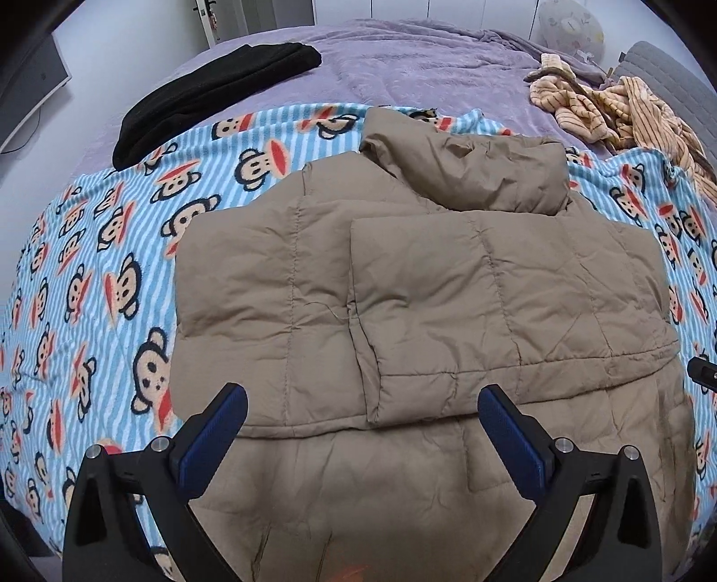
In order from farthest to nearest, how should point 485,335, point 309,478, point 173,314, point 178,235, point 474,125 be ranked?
point 474,125
point 178,235
point 173,314
point 485,335
point 309,478

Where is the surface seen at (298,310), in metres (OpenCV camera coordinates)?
(-0.041, 0.003, 0.181)

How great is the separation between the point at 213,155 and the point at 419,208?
28.7cm

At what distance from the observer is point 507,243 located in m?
0.177

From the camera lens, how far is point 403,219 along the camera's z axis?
0.185m

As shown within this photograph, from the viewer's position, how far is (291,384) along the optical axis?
0.161m

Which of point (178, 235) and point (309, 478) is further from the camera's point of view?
point (178, 235)

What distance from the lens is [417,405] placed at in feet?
0.481

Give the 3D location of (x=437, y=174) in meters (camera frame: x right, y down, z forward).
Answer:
(0.065, -0.112, 0.210)

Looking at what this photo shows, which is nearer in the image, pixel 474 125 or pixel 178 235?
pixel 178 235

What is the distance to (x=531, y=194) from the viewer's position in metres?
0.217

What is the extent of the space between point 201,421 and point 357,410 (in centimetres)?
9.7

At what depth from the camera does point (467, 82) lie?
1.398 feet

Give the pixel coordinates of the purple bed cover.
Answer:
[403,63]

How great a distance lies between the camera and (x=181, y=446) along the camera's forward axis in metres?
0.061

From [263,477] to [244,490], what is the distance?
0.018 meters

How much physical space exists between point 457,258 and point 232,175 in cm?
27.1

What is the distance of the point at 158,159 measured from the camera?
28.9 centimetres
